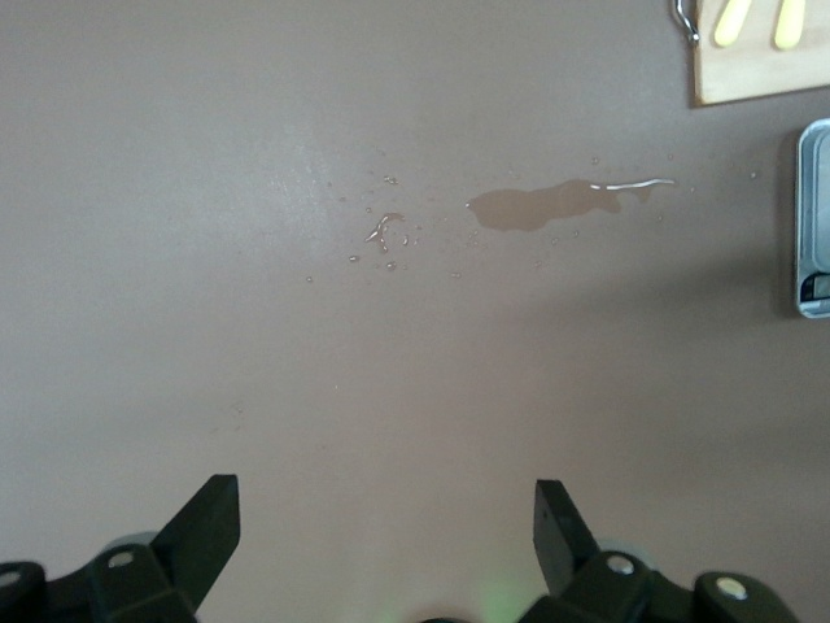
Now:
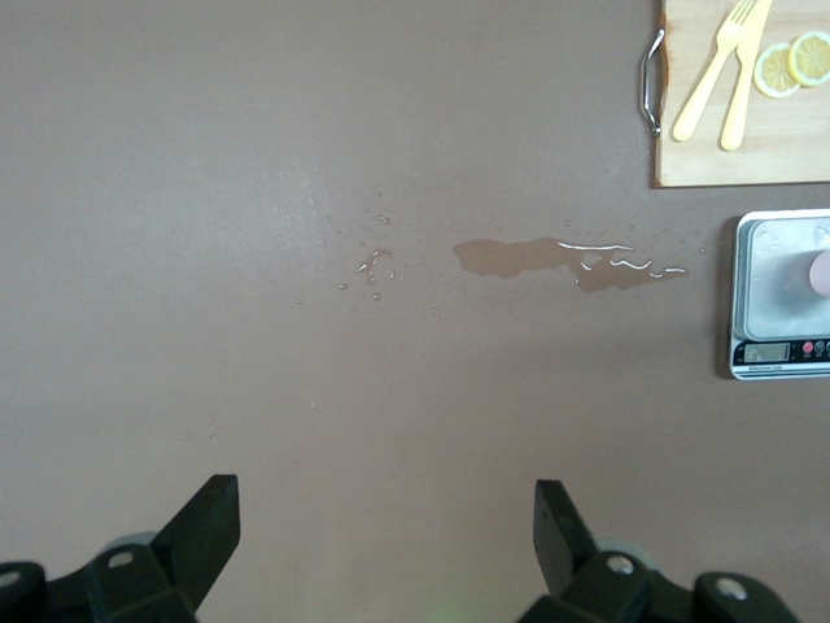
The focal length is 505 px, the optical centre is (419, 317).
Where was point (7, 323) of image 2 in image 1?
[21, 332]
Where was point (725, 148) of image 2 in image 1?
[780, 47]
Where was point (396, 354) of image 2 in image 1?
[418, 326]
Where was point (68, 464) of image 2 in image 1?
[102, 466]
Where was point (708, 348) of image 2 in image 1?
[769, 285]
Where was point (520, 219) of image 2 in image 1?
[541, 163]
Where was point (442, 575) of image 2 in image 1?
[491, 550]
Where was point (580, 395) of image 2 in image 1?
[624, 351]
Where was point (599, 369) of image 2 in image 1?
[644, 320]
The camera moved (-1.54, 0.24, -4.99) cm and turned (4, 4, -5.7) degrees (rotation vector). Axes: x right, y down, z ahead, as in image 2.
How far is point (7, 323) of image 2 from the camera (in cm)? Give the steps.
Match in image 1: (21, 332)
Lens distortion: small
Corrected for the turn = (21, 332) rotated by (-4, -4, 5.7) degrees = (-42, 325)
Disparity in x = -42 − 7 = -49 px
Pixels from centre = -42 − 419 = -461 px
Depth = (focal length × move right − pixels from centre × move ahead) / disparity = (505 × (-1.54) − (-461) × (-4.99)) / (-49) = (-777.7 − 2300.39) / (-49) = -3078.09 / (-49) = 62.8 cm
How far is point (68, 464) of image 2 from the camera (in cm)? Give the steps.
Match in image 1: (102, 466)
Lens distortion: small
Corrected for the turn = (102, 466) rotated by (-4, -4, 5.7) degrees = (26, 477)
Disparity in x = 26 − 68 = -42 px
Pixels from centre = 26 − 419 = -393 px
Depth = (focal length × move right − pixels from centre × move ahead) / disparity = (505 × (-1.54) − (-393) × (-4.99)) / (-42) = (-777.7 − 1961.07) / (-42) = -2738.77 / (-42) = 65.2 cm
